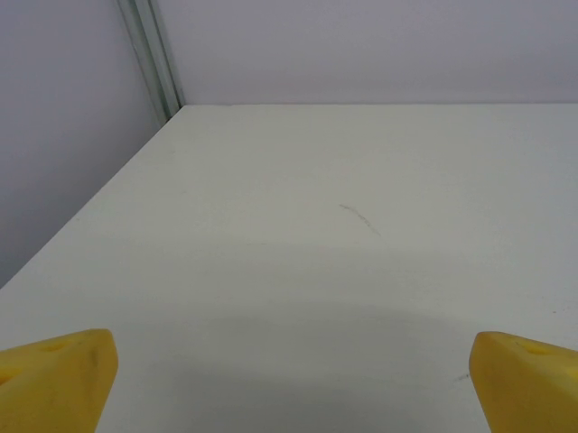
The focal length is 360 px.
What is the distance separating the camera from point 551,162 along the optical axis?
0.296 m

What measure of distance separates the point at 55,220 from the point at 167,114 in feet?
0.658

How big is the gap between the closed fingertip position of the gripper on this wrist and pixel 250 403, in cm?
9.6

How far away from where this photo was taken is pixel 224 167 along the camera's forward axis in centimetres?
33.8

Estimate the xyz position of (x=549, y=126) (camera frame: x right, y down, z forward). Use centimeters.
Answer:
(25.6, -8.7, 34.1)

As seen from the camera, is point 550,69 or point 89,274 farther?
point 550,69

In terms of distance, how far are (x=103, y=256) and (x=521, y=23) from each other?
0.448 meters

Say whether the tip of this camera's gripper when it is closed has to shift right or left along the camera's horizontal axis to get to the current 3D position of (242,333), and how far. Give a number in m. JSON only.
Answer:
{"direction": "left", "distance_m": 0.026}

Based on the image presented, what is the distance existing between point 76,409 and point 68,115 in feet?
1.125

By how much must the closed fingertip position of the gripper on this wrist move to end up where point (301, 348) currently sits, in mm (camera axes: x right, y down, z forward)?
(6, 36, 96)

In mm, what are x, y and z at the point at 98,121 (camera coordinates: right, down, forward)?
(-203, -103, 382)

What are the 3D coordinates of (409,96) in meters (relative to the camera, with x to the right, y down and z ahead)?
(0.148, -0.144, 0.423)

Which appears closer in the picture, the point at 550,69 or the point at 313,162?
the point at 313,162

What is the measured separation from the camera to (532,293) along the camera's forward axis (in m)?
0.201

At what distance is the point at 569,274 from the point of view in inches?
8.23

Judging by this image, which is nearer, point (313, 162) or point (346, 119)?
point (313, 162)

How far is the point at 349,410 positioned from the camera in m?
0.163

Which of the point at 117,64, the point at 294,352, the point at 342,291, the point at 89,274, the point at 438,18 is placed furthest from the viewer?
the point at 117,64

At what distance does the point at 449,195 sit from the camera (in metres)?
0.276

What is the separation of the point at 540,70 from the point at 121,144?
479 mm

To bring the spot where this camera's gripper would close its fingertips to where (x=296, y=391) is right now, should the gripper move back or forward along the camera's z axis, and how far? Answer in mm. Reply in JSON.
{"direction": "forward", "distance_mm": 79}

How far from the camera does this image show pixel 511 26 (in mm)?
360

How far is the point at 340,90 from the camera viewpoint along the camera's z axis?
430mm

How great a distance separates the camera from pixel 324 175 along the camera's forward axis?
0.311 m

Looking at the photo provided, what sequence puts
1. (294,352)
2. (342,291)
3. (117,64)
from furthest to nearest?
(117,64)
(342,291)
(294,352)

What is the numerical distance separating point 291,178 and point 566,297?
0.208m

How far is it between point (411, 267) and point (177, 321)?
0.484 ft
